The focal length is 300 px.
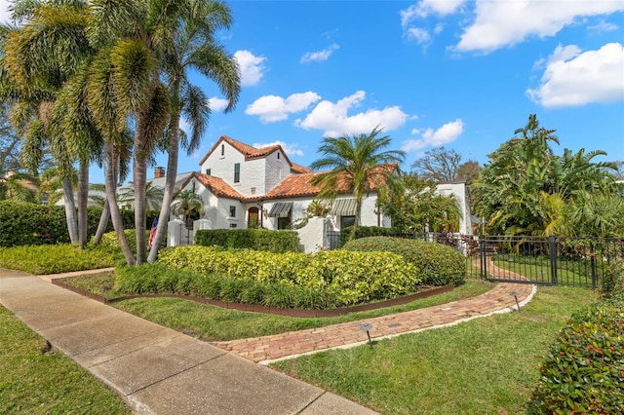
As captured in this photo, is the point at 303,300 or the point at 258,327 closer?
the point at 258,327

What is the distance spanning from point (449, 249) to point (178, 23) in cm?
1216

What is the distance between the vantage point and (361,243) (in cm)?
995

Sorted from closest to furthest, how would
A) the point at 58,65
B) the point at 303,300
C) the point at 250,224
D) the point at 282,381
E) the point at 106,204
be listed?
the point at 282,381 → the point at 303,300 → the point at 58,65 → the point at 106,204 → the point at 250,224

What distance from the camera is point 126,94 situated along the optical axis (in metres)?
8.80

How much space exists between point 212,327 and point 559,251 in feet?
48.6

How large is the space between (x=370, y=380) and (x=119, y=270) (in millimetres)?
9704

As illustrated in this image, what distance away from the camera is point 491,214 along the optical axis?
723 inches

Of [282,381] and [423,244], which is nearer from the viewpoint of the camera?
[282,381]

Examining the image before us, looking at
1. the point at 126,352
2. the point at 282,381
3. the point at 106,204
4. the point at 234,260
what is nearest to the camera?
the point at 282,381

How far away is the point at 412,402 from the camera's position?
3.33 m

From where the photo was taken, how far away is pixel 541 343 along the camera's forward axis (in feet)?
15.8

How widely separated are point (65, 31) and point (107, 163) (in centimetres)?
441

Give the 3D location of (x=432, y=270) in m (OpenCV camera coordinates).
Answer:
(3.55, 1.86, 8.76)

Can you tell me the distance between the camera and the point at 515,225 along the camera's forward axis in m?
16.6

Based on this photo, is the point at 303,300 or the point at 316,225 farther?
the point at 316,225

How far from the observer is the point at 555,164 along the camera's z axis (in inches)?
613

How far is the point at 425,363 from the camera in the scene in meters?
4.14

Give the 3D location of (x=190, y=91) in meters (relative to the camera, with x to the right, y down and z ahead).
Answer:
(-5.28, -5.07, 12.92)

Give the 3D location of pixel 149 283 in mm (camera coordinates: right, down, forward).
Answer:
(-4695, 2213, 8586)

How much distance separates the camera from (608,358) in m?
2.21

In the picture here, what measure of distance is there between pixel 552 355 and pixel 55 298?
10746 mm

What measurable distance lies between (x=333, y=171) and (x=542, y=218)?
35.2ft
